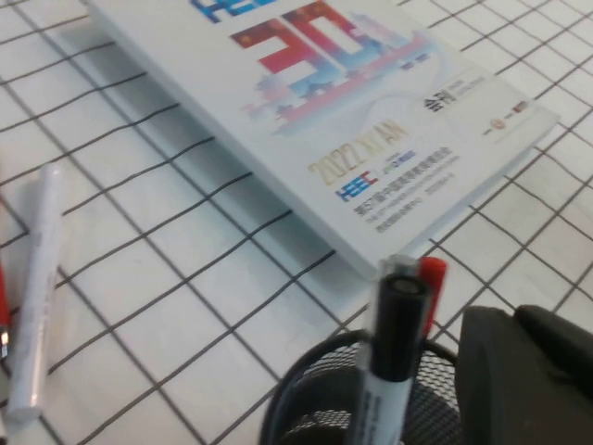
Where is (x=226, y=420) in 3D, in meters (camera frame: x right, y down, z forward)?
(-0.031, 0.091, 0.270)

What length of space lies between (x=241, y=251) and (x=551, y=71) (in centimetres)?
35.1

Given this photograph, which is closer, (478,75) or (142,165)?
(142,165)

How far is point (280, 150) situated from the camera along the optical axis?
347mm

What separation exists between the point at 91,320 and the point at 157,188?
0.312 feet

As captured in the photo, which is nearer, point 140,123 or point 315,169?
point 315,169

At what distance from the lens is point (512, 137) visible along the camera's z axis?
39.2 cm

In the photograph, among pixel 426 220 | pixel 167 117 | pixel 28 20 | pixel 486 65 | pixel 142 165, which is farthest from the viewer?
pixel 486 65

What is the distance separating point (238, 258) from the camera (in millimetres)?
327

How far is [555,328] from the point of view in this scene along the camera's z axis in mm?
101

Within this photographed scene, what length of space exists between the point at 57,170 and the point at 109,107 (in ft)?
0.244

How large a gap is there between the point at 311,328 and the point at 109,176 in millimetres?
156

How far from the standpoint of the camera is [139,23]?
1.302ft

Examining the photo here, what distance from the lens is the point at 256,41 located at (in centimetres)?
40.8

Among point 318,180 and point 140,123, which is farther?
point 140,123

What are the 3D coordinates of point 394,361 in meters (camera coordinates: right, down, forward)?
(0.031, 0.040, 0.171)

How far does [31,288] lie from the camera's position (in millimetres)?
280

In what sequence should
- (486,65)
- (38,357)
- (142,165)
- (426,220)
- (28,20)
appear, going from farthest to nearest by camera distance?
(486,65), (28,20), (142,165), (426,220), (38,357)

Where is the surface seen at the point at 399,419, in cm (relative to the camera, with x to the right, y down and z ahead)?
(3.5, 6.1, 18.3)

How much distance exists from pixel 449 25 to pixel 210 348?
1.286 feet

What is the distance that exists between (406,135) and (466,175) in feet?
0.156

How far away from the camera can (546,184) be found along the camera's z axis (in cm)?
41.4

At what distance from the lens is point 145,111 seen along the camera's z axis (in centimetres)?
38.6
